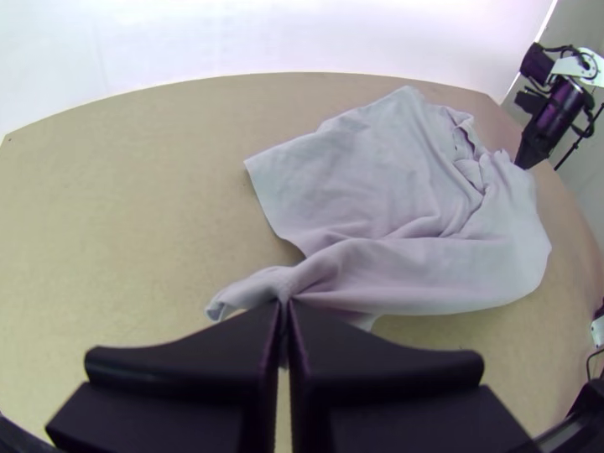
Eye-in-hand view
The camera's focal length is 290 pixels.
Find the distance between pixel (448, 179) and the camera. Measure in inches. 14.1 in
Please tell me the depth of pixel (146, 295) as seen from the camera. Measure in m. 0.223 m
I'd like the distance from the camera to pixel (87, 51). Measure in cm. 29.7 cm
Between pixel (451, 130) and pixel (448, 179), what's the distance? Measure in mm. 127 mm
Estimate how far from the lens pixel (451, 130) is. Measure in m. 0.421 m
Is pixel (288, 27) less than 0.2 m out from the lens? no
